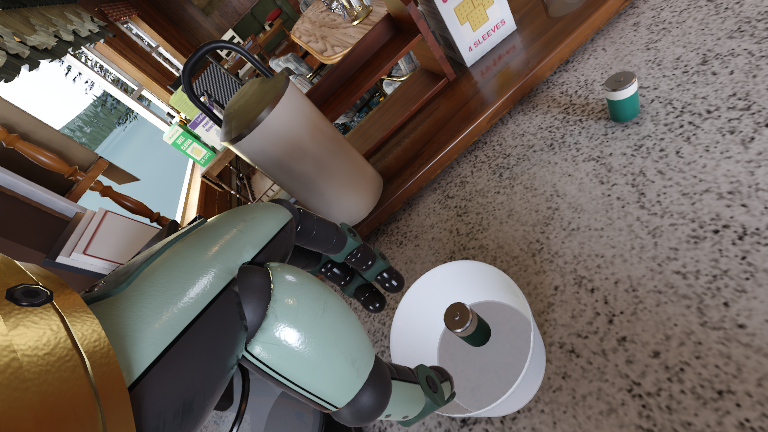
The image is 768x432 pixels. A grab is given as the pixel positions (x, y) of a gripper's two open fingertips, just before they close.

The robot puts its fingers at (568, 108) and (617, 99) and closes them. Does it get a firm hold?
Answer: No

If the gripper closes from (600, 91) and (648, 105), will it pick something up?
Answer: Yes

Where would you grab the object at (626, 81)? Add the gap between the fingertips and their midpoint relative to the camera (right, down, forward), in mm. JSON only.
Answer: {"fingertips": [[597, 105], [649, 91]], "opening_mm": 54, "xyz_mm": [302, -149, 424]}

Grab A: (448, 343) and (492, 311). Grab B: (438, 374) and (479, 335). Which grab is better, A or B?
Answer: A

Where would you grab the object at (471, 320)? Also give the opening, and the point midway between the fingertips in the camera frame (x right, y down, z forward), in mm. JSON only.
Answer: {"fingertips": [[453, 345], [482, 306]], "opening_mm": 54, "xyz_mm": [94, 123, 375]}

